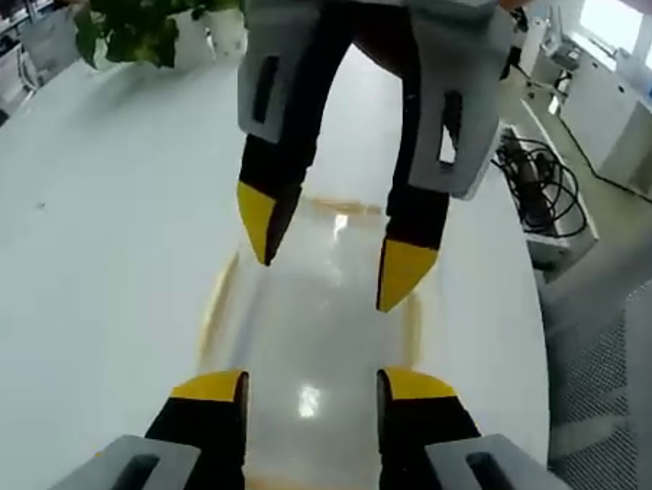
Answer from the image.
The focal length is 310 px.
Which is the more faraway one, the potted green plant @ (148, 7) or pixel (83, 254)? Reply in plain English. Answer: Probably the potted green plant @ (148, 7).
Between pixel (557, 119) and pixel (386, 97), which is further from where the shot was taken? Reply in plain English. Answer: I think pixel (557, 119).
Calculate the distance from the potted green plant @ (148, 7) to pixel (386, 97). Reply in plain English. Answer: About 41.7 cm apart.
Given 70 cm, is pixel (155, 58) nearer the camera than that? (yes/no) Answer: Yes.
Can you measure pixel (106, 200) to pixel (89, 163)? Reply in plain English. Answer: About 11.1 cm.
